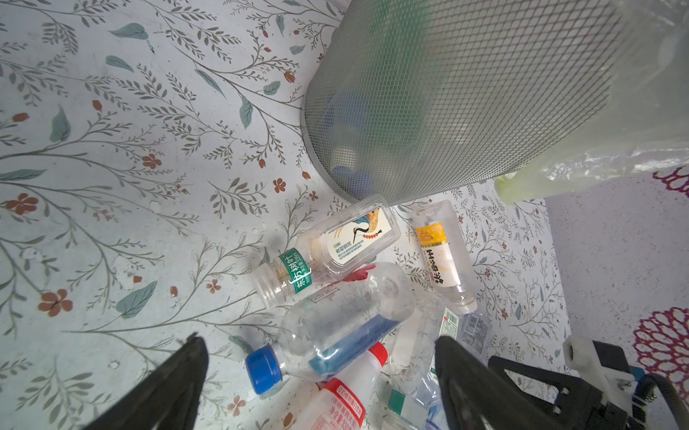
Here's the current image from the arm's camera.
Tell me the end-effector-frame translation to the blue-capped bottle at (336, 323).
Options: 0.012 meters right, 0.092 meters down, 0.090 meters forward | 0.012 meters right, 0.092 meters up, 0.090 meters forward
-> 0.012 meters right, 0.092 meters down, 0.090 meters forward
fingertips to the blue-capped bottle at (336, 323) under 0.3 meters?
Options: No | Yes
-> Yes
